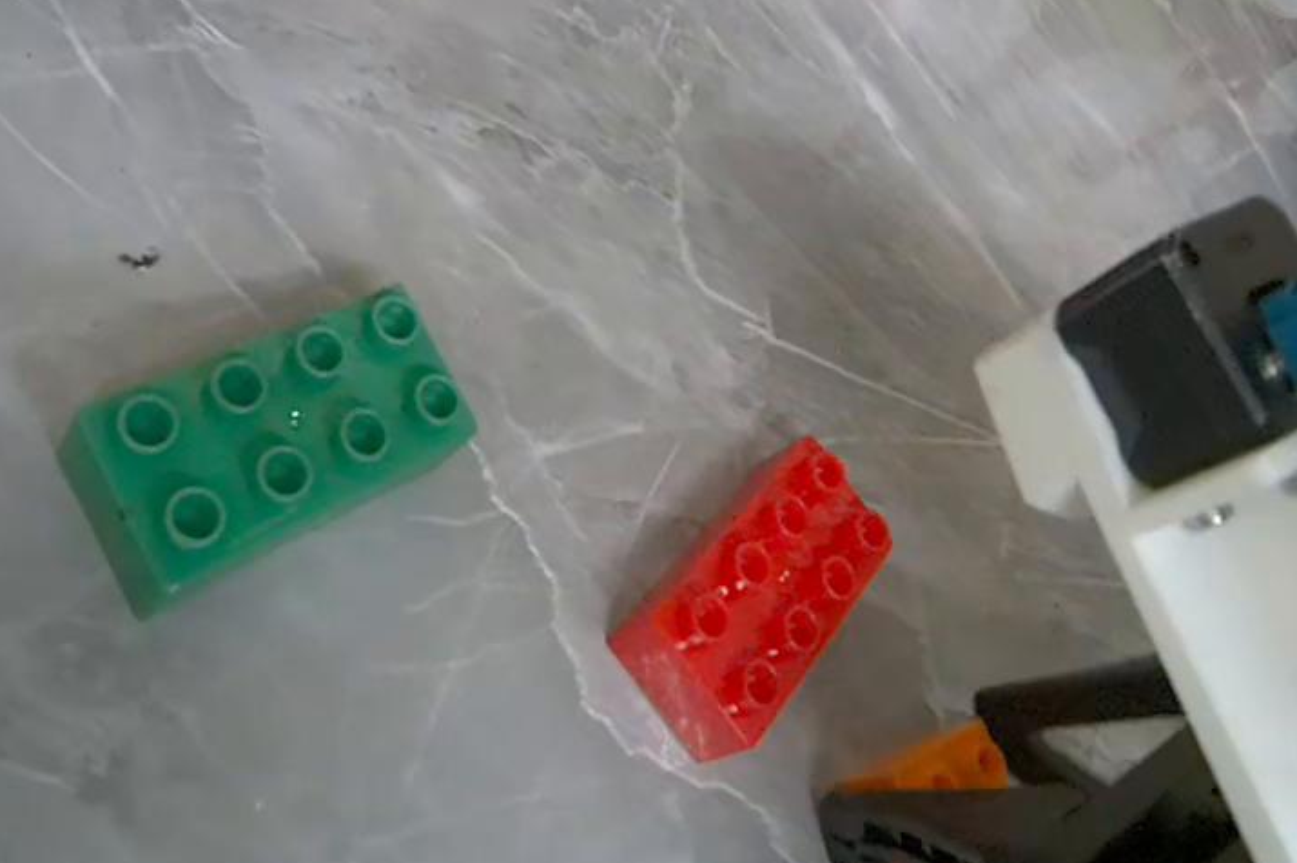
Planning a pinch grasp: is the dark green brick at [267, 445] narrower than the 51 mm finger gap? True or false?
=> True
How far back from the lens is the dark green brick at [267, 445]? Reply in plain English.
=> In camera coordinates, the dark green brick at [267, 445] has a depth of 209 mm.
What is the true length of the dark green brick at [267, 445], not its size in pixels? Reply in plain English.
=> Lengthwise, the dark green brick at [267, 445] comes in at around 66 mm.
